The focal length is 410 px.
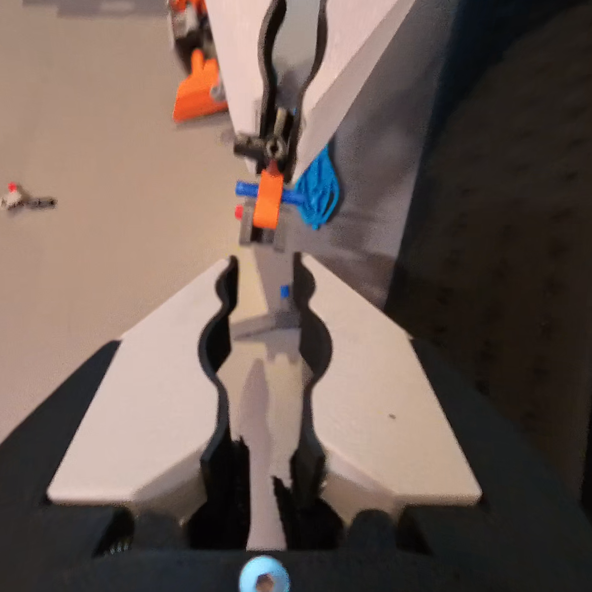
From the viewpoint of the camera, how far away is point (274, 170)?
5.06 inches

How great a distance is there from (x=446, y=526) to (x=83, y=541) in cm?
5.1

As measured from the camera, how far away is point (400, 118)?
0.262m

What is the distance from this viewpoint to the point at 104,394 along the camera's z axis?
0.254ft

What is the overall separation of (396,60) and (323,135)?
187 millimetres

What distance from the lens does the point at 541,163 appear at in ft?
0.751

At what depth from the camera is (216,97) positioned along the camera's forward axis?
0.237 m

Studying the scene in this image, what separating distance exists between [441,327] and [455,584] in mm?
165

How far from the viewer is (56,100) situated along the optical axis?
271 mm

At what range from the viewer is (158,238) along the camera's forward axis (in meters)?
0.243

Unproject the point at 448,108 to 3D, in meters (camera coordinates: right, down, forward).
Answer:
(0.087, -0.109, 0.245)

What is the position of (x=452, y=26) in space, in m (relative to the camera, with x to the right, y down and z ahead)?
(0.101, -0.179, 0.280)

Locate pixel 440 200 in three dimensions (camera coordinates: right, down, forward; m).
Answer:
(0.076, -0.052, 0.226)

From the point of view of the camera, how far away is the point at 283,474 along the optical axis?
0.678 ft

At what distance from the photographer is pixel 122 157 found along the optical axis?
0.258 metres
